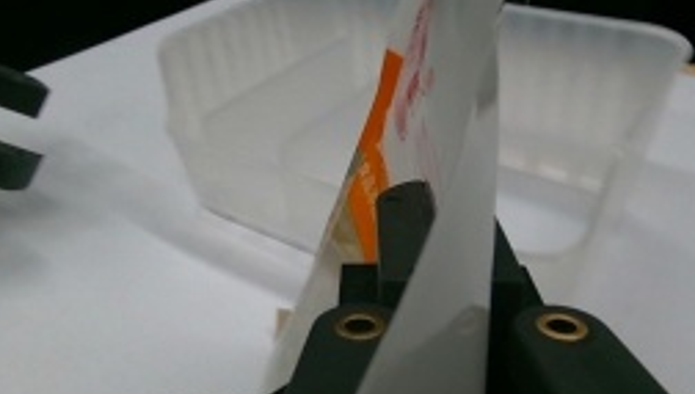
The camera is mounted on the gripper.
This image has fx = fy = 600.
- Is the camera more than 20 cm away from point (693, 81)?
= yes
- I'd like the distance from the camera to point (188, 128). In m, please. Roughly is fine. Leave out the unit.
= 0.32
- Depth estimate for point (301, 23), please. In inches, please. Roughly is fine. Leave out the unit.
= 15
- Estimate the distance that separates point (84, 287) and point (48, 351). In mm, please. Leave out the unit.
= 40
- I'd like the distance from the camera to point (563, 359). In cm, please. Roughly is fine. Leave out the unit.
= 6
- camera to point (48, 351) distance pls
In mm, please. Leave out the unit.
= 267
